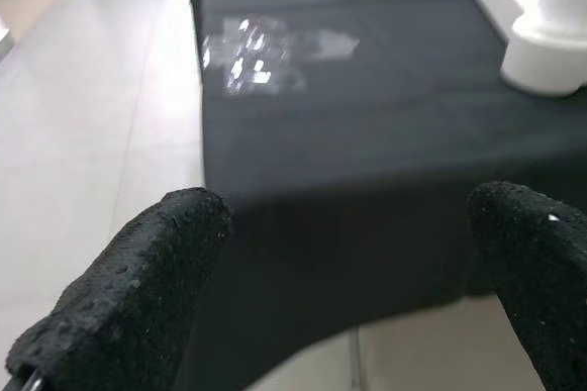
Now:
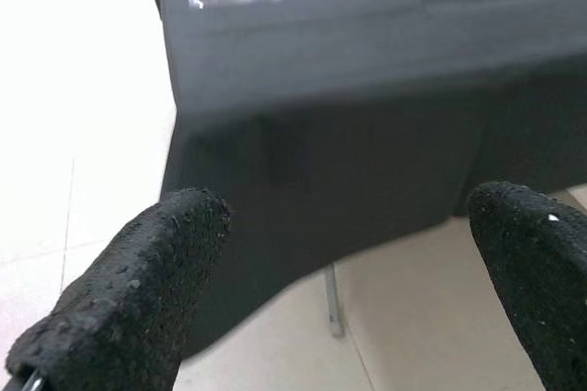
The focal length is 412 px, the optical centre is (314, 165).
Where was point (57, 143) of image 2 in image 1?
[104, 190]
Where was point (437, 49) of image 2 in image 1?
[445, 140]
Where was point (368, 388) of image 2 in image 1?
out of view
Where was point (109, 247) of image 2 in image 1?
on the gripper
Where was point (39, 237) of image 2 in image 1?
hidden
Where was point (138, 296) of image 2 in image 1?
on the gripper
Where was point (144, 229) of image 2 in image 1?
on the gripper
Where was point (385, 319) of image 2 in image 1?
[409, 390]
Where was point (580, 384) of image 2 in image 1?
on the gripper
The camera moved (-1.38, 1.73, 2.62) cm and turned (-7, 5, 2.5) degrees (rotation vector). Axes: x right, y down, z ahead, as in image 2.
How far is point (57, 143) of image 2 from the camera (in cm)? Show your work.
Match in image 1: (104, 190)
Lens distortion: small
Without the rotation = (104, 190) rotated by (7, -5, -2.5) degrees = (57, 150)
Parallax in y = 150 - 143 = 7 px, too small to triangulate
Depth ≈ 103.9 cm
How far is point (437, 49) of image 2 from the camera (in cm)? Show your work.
Match in image 1: (445, 140)
Lens distortion: small
Without the rotation = (445, 140) rotated by (7, -5, -2.5) degrees = (406, 85)
Parallax in y = 85 - 49 = 36 px
Pixels from centre = 85 - 165 = -80 px
Depth = (focal length * move down - pixels from centre * move ahead) / parallax = (412 * 1.73 - (-80) * 2.62) / 36 = (712.76 - (-209.6)) / 36 = 922.36 / 36 = 25.6 cm
